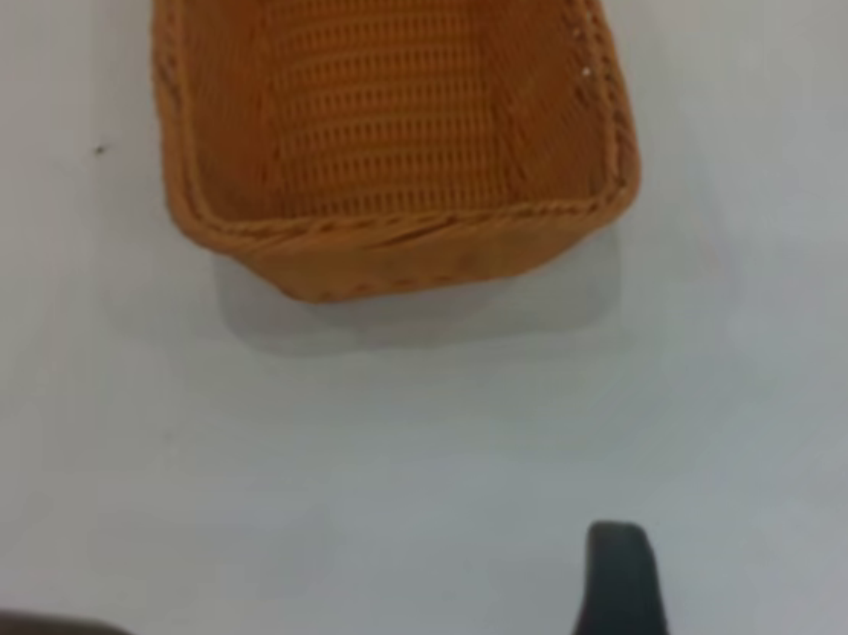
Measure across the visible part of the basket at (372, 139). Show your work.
Actual size ~ 19.7 cm
Opposite edges: (164, 142), (634, 142)
Apparent size = 634 - 164 = 470 px
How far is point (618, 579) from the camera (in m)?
0.108
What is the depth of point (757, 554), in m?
0.425
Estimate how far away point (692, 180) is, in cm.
51.6
